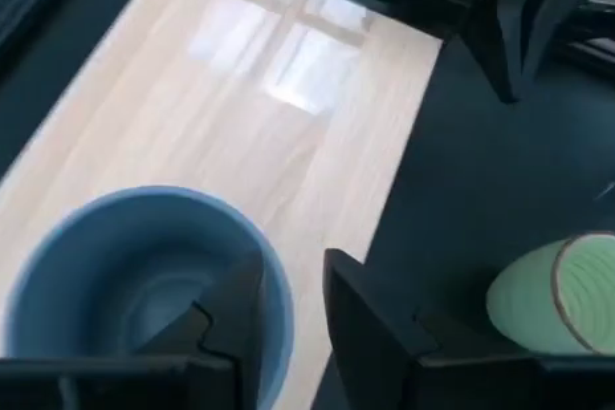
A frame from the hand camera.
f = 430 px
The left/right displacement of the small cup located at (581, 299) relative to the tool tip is 21.0 centimeters right.
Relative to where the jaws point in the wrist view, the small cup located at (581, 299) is 10.8 centimeters down.
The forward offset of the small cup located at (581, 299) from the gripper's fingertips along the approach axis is 15.1 centimeters.
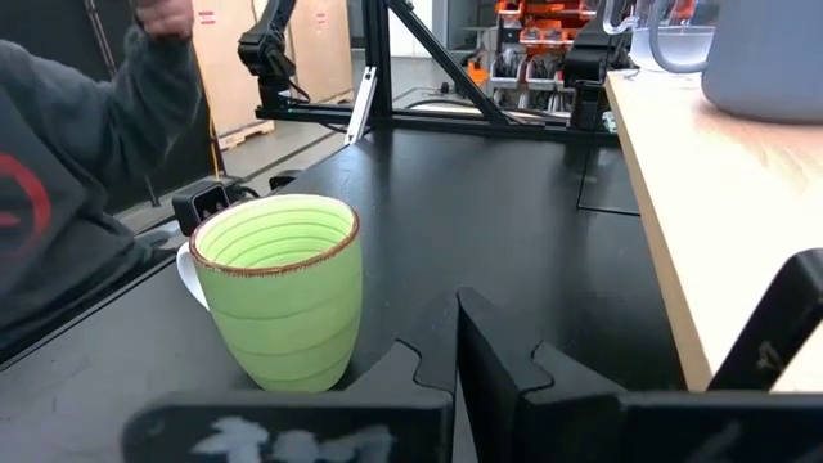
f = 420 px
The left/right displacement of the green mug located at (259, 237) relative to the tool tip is 10.7 centimeters left.
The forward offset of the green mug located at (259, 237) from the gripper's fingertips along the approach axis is 14.7 centimeters.
